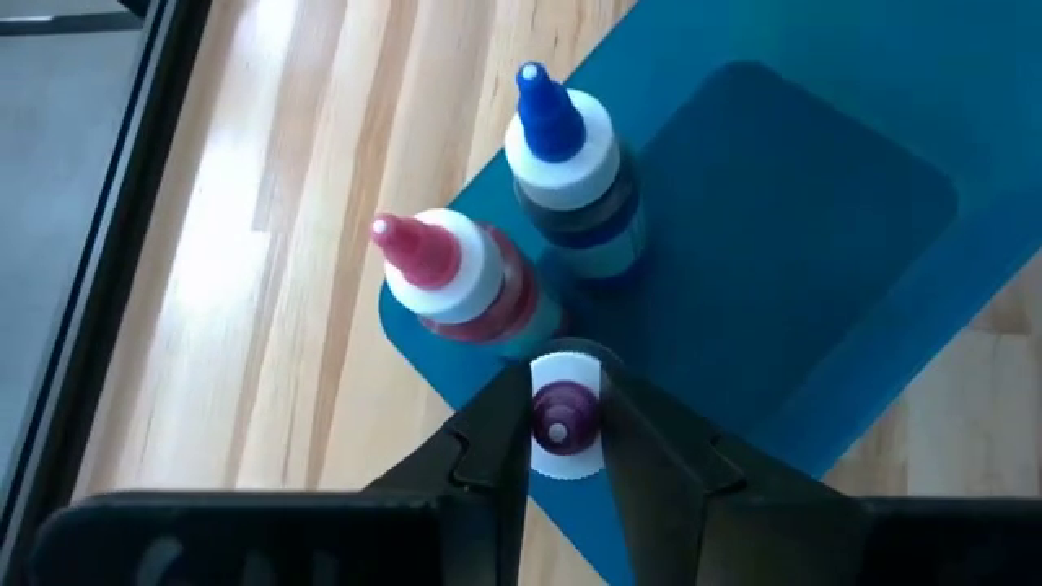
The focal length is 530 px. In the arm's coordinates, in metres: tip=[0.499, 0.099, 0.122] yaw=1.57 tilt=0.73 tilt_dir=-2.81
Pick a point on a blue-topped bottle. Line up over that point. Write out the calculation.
Blue-topped bottle: at (570, 161)
Spot straight below the gripper: (573, 389)
Error right in the picture: about 0.002 m
Error up in the picture: about 0.053 m
Picture right, in the arm's axes = (cos(yaw), sin(yaw)) = (cos(1.57), sin(1.57)) = (0.001, 1.000)
Picture up, in the arm's axes = (-sin(yaw), cos(yaw)) = (-1.000, 0.001)
Move = error right * picture right + error up * picture up = 0.002 * (0.001, 1.000) + 0.053 * (-1.000, 0.001) = (-0.053, 0.002) m
Goal = tip + move = (0.499, 0.099) + (-0.053, 0.002) = (0.446, 0.101) m
Distance to move = sqrt((-0.053)^2 + 0.002^2) = 0.053 m
Lined up to begin with (within 0.02 m)? 0.053 >= 0.02, so no
